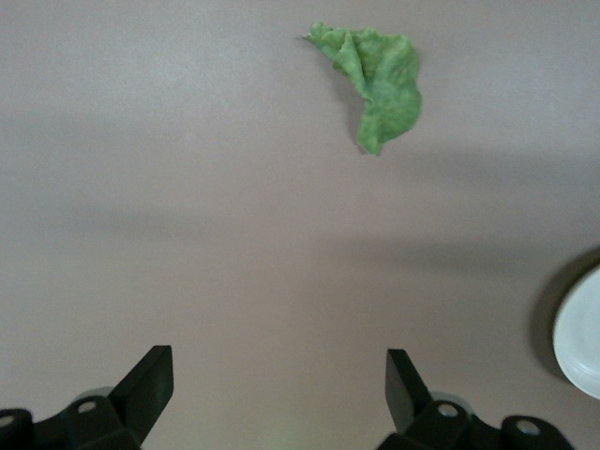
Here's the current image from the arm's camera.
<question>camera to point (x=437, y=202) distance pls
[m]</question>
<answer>around 0.387 metres</answer>
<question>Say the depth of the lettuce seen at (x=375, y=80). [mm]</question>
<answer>around 325 millimetres</answer>
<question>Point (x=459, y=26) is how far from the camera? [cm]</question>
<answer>around 33.4 centimetres</answer>
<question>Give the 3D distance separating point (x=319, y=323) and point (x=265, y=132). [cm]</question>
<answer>around 23.4 centimetres</answer>
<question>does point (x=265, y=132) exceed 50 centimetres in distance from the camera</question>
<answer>no</answer>
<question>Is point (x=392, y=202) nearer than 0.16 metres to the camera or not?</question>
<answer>no</answer>
